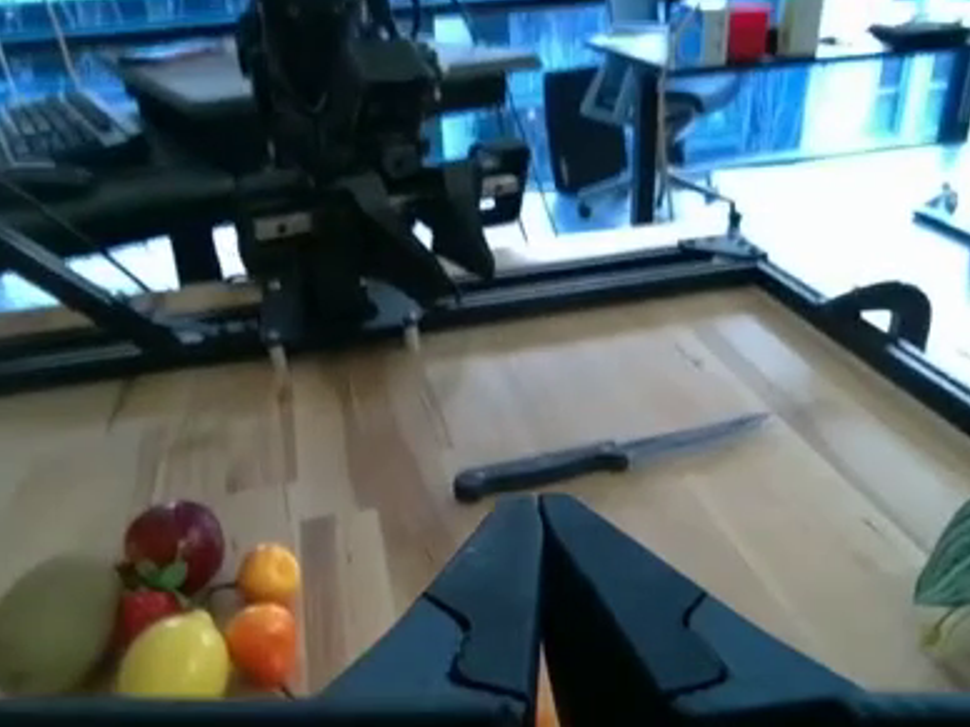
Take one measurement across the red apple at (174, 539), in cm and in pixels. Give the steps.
True size ~ 4.7 cm
Endpoints: (136, 519), (220, 563)
Size in pixels = sqrt((220 - 136)**2 + (563 - 519)**2) = 95 px
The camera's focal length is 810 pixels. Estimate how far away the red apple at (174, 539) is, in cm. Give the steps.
Distance from the camera = focal length * true size / size in pixels = 810 * 4.7 / 95 = 40.1 cm
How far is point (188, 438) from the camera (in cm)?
54.7
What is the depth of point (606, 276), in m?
0.73
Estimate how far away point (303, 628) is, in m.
0.39
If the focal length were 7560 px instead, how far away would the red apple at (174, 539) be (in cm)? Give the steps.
Distance from the camera = focal length * true size / size in pixels = 7560 * 4.7 / 95 = 374.0 cm
